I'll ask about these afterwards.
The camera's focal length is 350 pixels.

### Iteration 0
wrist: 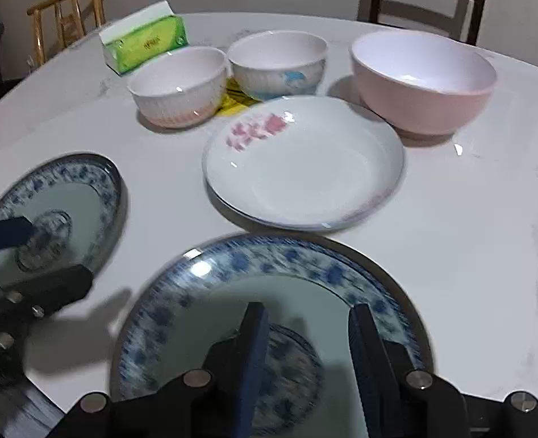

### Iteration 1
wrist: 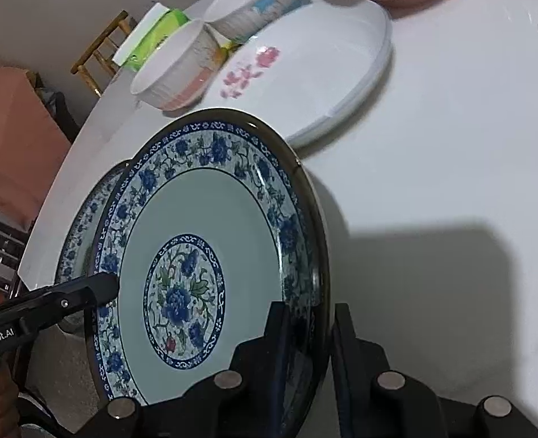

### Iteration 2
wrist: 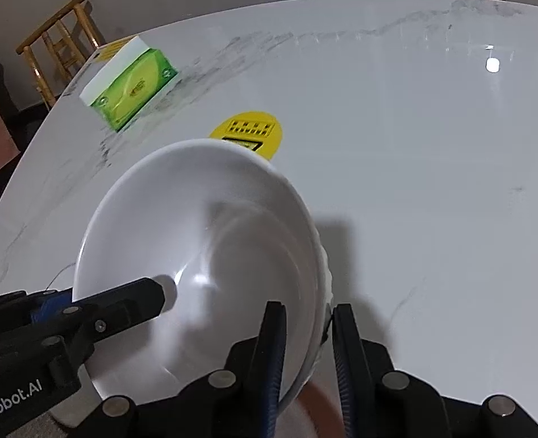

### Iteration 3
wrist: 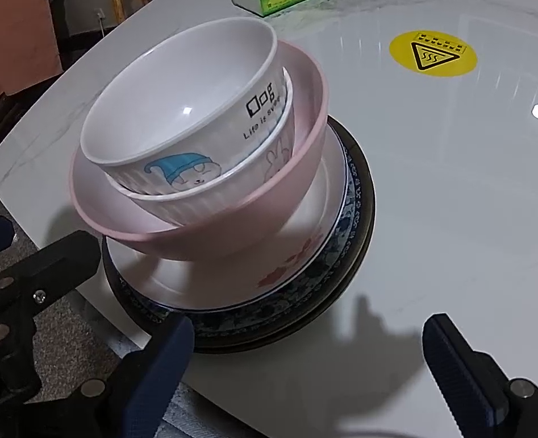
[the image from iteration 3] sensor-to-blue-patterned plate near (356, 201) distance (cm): 20.7
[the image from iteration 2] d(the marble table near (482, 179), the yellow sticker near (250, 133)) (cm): 24.9
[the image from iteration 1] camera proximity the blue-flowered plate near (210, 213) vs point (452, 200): point (452, 200)
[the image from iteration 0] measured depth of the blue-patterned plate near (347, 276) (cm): 22.3
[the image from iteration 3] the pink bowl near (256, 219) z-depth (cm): 14.8
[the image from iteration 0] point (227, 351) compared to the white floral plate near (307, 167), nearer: point (227, 351)
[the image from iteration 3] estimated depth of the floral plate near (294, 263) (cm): 19.2
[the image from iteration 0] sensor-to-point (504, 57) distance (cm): 46.5
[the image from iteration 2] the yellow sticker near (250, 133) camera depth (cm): 38.5
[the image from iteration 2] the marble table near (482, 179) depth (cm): 26.1
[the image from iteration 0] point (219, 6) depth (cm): 116.8
